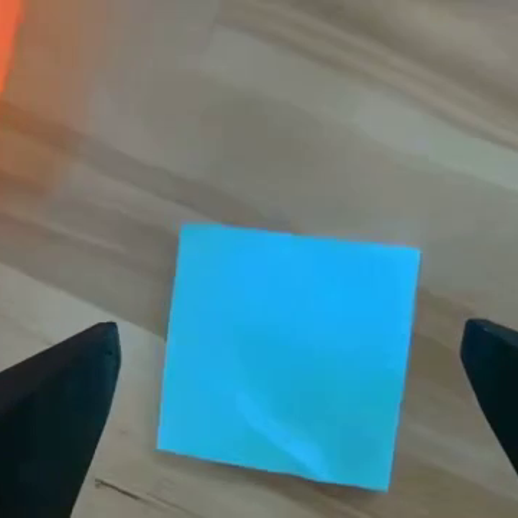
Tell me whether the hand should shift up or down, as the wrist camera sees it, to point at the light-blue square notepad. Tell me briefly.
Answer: Go down to aim at the light-blue square notepad.
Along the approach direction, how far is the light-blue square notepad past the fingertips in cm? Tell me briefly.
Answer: Roughly 3.5 centimeters ahead of the tips.
